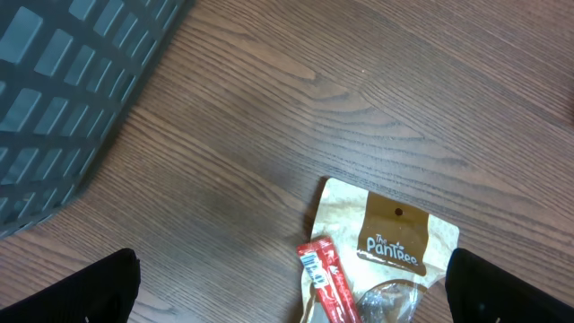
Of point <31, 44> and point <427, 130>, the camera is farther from point <427, 130>.
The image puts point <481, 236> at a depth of 31 cm.
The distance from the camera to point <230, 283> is 30 cm.
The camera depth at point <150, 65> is 27 cm.
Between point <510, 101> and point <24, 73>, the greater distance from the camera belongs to point <510, 101>.
